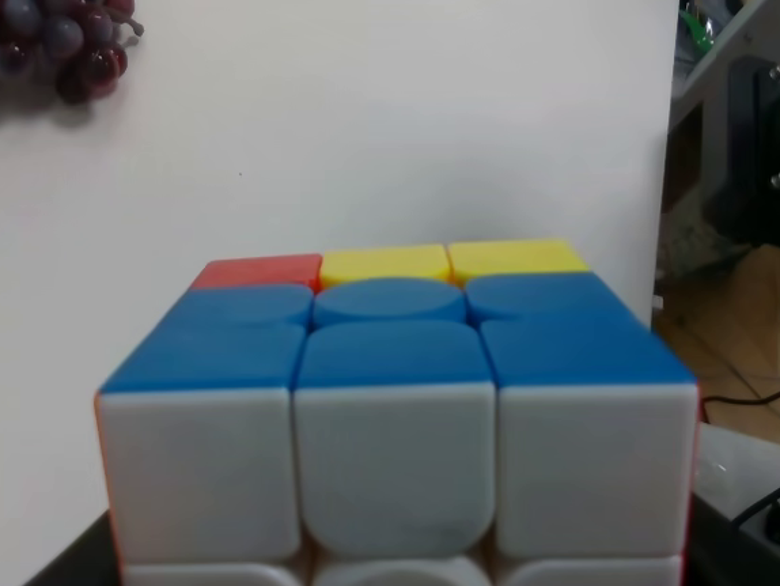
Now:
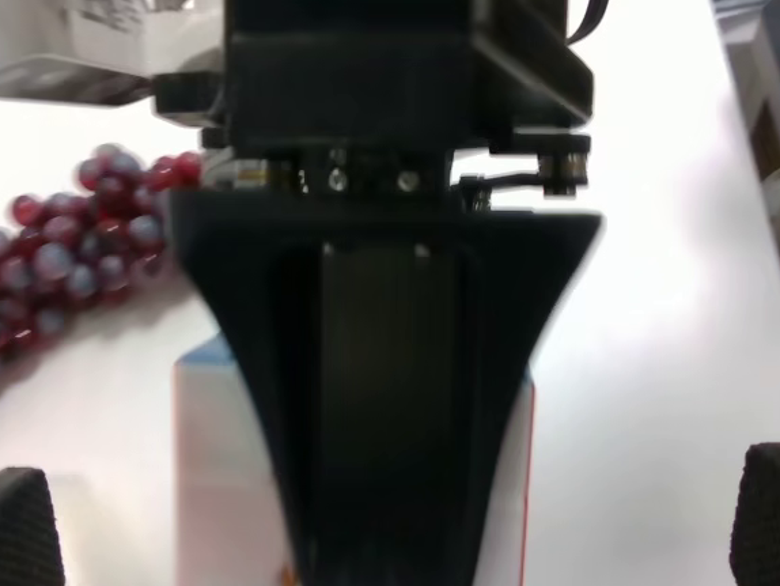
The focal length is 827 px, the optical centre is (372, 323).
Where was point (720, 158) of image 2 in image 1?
[634, 191]
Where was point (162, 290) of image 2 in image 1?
[14, 92]
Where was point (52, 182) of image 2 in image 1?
out of view
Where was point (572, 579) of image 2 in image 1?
hidden
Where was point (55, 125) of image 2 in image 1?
out of view
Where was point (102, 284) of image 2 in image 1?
out of view
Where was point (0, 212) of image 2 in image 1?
out of view
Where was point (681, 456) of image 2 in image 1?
hidden
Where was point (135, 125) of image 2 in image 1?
out of view
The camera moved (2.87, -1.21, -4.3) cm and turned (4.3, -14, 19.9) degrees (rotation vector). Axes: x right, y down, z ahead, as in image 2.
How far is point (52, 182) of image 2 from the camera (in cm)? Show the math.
Match in image 1: out of view, so can't triangulate
Estimated depth ≈ 52.0 cm
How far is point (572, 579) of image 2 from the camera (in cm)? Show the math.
Match in image 1: hidden, so can't triangulate
Estimated depth ≈ 36.6 cm
